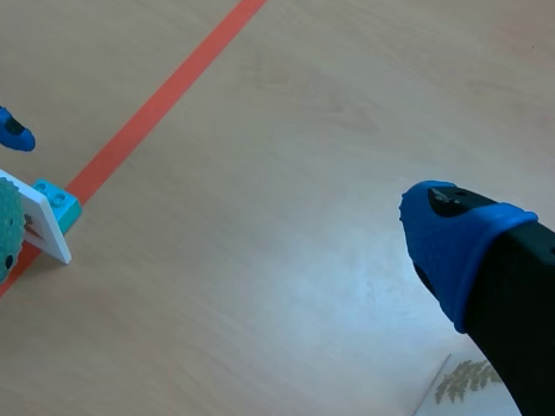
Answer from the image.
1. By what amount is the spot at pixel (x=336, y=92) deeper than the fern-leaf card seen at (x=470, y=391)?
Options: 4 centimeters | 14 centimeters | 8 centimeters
14 centimeters
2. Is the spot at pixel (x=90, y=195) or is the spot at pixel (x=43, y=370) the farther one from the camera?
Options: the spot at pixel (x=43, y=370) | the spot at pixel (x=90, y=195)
the spot at pixel (x=90, y=195)
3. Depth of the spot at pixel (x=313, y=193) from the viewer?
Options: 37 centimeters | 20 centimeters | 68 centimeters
37 centimeters
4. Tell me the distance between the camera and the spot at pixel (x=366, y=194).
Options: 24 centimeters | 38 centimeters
38 centimeters
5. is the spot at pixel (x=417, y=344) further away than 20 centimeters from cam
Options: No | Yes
Yes
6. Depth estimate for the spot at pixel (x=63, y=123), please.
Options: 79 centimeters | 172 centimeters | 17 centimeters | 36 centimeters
36 centimeters
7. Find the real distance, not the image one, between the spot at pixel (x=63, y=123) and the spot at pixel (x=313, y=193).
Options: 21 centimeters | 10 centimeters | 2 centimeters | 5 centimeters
21 centimeters
